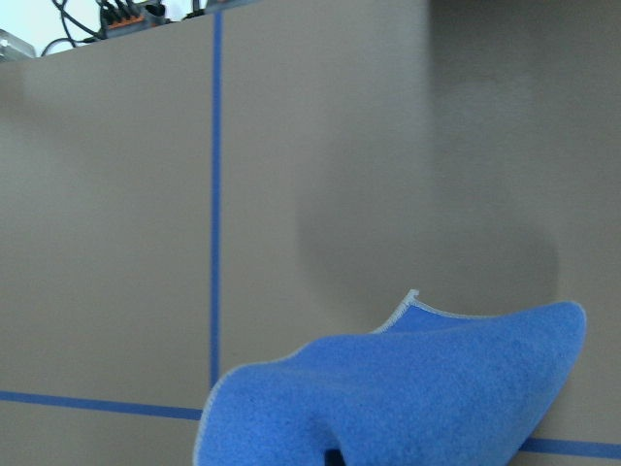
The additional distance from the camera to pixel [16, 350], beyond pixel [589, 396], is 182 mm.
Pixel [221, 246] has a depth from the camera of 424 mm.
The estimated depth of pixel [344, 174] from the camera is 392 mm.
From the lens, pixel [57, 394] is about 468 mm away.
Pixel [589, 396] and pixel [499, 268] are 106 mm apart.
